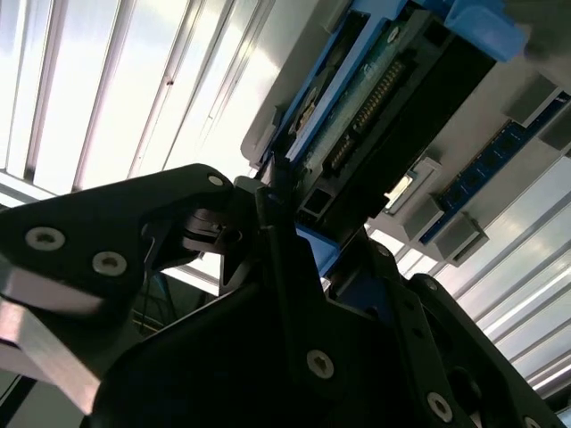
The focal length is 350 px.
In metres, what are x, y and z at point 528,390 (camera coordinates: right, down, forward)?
(0.064, 0.047, 0.091)

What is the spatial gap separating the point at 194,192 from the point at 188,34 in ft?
0.592

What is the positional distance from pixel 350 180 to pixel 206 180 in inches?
1.83

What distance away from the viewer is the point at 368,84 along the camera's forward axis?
0.112 metres

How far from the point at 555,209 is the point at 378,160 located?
265 mm

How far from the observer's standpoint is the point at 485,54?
0.094 meters

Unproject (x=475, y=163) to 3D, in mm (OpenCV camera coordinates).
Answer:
(143, -36, 262)

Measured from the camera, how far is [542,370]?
39.7 cm

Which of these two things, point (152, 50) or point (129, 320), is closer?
point (129, 320)

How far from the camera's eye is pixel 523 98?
0.238 m

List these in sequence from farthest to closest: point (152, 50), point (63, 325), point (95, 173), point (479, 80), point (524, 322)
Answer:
point (524, 322)
point (95, 173)
point (152, 50)
point (479, 80)
point (63, 325)

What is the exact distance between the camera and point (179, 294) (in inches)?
55.56

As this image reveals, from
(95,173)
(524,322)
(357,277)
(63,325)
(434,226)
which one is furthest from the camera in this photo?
(524,322)

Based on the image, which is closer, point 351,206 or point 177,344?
point 177,344

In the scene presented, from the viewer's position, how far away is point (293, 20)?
0.750ft

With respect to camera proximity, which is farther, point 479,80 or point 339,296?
point 339,296

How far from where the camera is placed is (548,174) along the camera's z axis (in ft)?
0.900

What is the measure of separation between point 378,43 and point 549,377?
0.464 metres

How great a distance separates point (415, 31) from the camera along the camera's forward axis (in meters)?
0.097

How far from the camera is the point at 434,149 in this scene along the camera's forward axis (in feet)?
0.859

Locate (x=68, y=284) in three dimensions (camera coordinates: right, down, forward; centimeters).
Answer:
(-3.9, 1.3, 6.3)

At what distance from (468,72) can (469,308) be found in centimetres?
32.2

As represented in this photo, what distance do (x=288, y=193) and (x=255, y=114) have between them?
0.149 metres
